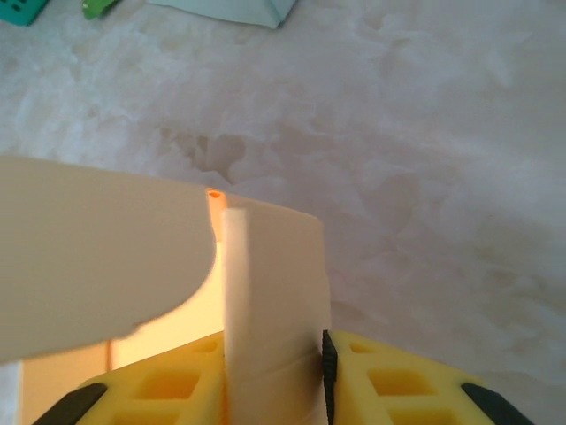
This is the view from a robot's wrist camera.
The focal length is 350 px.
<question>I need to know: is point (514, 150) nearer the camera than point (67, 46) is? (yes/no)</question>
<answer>Yes.</answer>
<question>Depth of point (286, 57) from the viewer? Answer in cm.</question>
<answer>Approximately 19.9 cm.</answer>
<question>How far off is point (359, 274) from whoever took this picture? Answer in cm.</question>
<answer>Approximately 14.9 cm.</answer>
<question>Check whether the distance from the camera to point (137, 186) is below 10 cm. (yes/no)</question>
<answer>Yes.</answer>
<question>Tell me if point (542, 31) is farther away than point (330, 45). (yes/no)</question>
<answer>No.</answer>
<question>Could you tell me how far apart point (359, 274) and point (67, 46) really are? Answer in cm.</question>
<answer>Approximately 35.8 cm.</answer>
